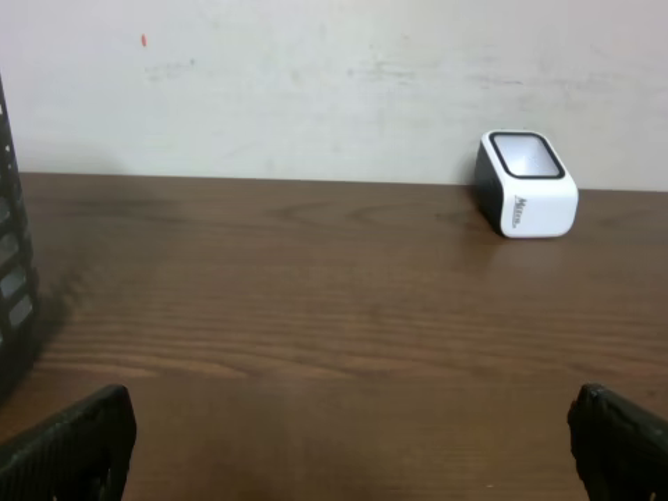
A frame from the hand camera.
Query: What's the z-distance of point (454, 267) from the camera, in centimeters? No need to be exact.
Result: ~44 centimeters
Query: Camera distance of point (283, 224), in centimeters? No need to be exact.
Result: ~51 centimeters
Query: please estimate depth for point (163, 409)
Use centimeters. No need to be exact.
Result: ~29 centimeters
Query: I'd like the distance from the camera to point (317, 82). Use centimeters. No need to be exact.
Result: ~55 centimeters
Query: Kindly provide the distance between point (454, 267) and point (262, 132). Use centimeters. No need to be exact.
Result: ~30 centimeters
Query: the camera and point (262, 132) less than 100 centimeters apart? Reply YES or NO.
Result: YES
